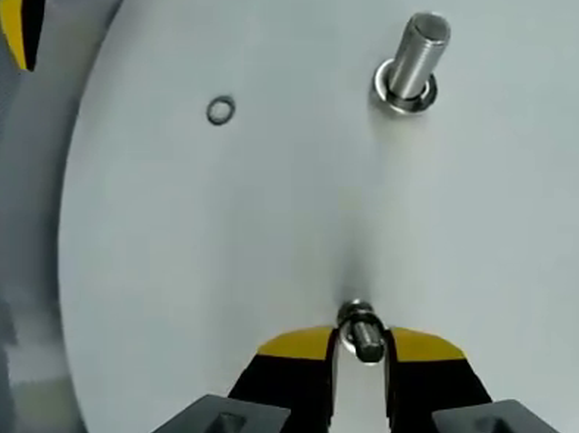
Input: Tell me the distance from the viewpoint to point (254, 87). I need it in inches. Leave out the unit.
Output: 6.8
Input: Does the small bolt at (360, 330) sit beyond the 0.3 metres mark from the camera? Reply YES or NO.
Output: NO
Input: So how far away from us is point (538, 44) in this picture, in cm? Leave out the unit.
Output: 15.2
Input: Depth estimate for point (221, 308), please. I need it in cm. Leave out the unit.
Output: 16.1
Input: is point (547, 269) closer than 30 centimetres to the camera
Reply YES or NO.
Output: YES
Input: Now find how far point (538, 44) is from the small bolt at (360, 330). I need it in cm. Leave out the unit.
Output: 23.8
